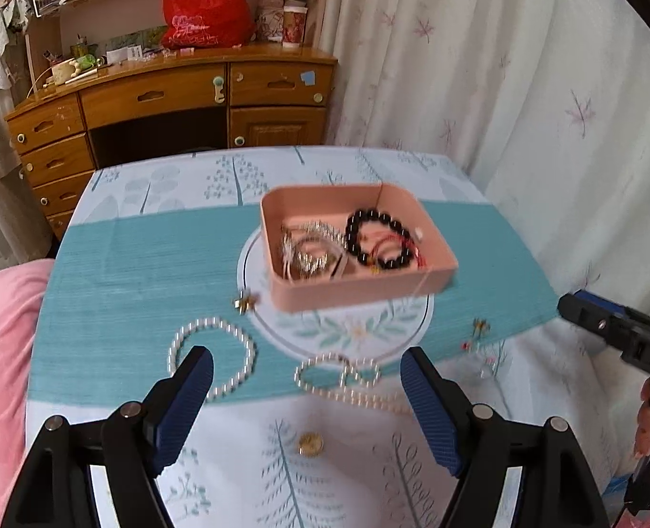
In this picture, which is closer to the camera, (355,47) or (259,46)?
(355,47)

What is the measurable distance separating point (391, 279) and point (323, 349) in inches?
3.29

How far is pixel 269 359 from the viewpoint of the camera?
22.7 centimetres

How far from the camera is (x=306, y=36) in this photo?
0.877 m

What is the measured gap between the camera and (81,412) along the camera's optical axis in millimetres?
156

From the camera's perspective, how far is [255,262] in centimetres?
28.8

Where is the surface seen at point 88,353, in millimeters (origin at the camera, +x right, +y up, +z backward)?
(-209, -79, -190)

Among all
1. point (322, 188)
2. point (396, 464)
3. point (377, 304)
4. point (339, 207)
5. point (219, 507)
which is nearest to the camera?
point (219, 507)

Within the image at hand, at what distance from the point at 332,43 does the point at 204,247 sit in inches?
36.47

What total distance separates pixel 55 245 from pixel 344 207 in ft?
4.387

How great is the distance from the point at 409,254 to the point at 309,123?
2.624 feet

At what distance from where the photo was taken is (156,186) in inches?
13.53

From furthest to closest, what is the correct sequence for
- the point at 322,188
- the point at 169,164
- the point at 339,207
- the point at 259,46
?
the point at 259,46, the point at 169,164, the point at 339,207, the point at 322,188

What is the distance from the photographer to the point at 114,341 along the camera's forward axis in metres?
0.204

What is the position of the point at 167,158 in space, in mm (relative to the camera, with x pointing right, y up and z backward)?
(-241, 167, -389)

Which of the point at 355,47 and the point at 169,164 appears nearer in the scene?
the point at 169,164

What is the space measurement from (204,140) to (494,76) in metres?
0.878

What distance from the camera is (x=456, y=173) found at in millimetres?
501

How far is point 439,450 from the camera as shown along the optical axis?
7.0 centimetres

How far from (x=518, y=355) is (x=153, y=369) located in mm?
366

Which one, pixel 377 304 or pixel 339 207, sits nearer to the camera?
pixel 377 304

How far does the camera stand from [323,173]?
413 mm

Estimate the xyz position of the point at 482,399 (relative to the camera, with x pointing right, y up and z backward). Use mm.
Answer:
(153, -126, -229)
